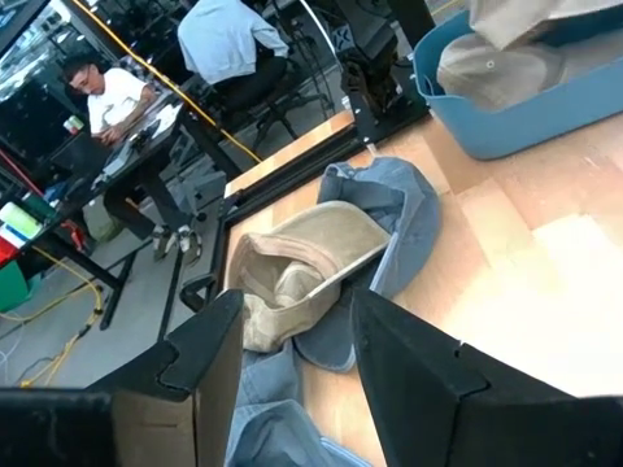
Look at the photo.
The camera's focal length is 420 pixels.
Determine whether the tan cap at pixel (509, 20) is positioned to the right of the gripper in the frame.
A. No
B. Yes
B. Yes
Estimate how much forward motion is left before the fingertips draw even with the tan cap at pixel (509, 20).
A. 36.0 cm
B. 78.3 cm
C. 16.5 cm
A. 36.0 cm
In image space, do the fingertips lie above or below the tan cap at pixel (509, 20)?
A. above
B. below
B. below
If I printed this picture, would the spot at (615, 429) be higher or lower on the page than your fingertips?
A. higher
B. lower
B. lower
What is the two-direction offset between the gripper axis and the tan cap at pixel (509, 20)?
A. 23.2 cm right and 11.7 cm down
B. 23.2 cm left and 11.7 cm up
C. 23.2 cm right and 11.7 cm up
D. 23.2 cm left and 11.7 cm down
C. 23.2 cm right and 11.7 cm up
